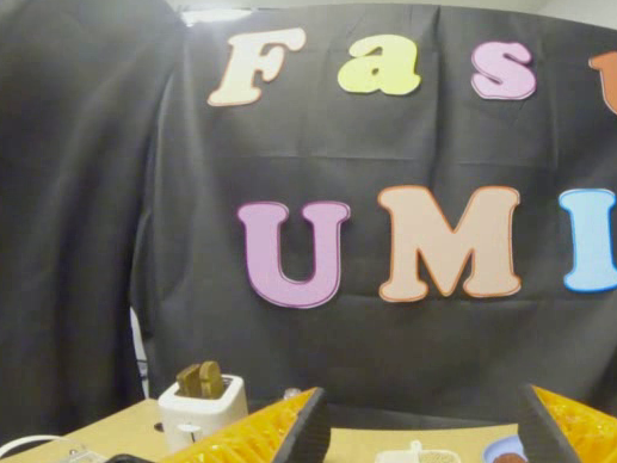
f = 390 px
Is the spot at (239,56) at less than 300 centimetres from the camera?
yes
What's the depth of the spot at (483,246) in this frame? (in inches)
Its depth is about 34.2 inches.
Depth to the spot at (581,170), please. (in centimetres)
83.5 centimetres.
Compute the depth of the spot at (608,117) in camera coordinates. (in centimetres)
Its depth is about 83.1 centimetres.
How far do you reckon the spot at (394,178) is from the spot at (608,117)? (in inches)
Around 26.5 inches.
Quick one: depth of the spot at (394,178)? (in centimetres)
Its depth is about 96.4 centimetres.
